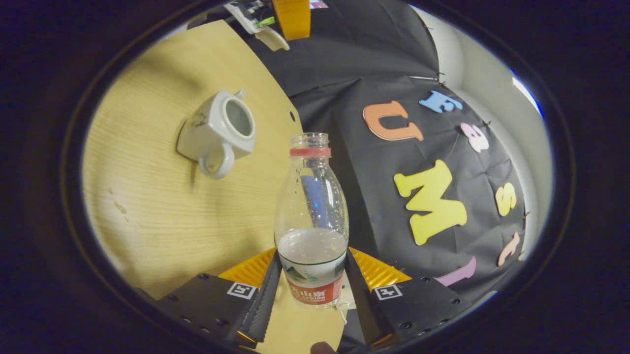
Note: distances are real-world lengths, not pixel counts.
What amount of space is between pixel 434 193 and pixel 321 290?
0.69m

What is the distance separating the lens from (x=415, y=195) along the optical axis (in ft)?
1.90

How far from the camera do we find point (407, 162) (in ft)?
2.10

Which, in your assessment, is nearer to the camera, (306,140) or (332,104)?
(306,140)

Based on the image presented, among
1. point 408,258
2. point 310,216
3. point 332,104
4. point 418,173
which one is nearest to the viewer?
point 310,216

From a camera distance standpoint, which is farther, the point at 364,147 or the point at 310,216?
the point at 364,147

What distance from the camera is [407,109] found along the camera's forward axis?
0.77 metres

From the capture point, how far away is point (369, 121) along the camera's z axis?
2.477 feet

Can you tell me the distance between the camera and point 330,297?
0.380ft

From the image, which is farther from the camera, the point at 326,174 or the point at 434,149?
the point at 434,149

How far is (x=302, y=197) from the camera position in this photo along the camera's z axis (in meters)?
0.10

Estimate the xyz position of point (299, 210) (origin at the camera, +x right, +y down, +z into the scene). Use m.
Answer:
(-0.011, 0.023, 0.104)

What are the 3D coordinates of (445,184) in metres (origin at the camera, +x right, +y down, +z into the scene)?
(0.615, 0.017, 0.562)

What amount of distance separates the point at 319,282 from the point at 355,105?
95.2 centimetres

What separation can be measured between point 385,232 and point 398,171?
0.30 metres

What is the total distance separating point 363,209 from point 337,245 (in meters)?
0.54

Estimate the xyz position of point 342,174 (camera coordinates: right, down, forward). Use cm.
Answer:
(11.5, -3.0, 67.3)

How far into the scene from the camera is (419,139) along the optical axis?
0.68 meters

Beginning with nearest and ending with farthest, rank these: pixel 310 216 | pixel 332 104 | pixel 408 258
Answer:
pixel 310 216 < pixel 408 258 < pixel 332 104

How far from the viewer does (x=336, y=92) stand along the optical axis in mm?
880

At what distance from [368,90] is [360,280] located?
113.0 cm

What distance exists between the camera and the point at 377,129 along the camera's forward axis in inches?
28.76

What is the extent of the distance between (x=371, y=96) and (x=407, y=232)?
90.4cm
